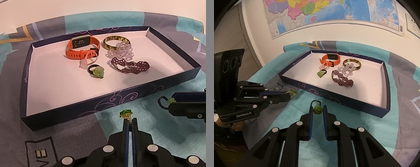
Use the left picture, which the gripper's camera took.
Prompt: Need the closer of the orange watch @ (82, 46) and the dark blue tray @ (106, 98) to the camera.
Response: the dark blue tray

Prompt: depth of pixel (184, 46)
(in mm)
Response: ~313 mm

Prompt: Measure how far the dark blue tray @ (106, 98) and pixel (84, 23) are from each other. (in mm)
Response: ~274 mm

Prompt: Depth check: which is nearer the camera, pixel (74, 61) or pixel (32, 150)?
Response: pixel (32, 150)

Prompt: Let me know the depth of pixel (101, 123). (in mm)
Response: ~158 mm

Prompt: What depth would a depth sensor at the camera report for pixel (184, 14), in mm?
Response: ~434 mm

